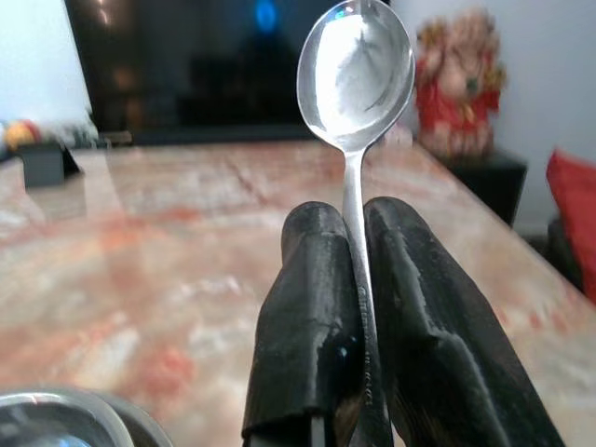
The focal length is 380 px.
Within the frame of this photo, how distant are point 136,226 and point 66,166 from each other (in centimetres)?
28.1

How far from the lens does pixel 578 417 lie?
0.231 metres

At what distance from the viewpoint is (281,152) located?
31.66 inches

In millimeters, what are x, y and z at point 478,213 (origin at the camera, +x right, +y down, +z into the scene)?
(236, -11, 494)

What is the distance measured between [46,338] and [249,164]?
0.488 meters

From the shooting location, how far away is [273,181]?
0.629m

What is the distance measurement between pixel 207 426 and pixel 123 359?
93 mm

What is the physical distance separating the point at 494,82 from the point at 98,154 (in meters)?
1.235

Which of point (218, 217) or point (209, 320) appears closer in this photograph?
point (209, 320)

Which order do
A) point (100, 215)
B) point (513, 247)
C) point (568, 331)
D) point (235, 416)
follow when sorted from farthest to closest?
point (100, 215) > point (513, 247) > point (568, 331) > point (235, 416)

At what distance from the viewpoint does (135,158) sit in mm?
811

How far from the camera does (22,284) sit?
1.235ft

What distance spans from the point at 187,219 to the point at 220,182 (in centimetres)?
14.3

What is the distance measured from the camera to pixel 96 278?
14.94 inches

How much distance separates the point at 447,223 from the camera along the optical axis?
470mm

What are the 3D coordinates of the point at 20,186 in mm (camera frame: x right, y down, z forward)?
(-492, -63, 658)

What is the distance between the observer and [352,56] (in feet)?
0.414

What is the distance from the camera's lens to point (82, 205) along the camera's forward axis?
22.07 inches

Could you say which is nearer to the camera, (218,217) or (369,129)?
(369,129)

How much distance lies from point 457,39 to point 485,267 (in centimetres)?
112.3

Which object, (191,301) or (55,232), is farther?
(55,232)

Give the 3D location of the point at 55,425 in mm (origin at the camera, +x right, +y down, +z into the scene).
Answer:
(-120, 100, 185)

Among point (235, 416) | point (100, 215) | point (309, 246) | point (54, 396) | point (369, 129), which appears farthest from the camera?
point (100, 215)
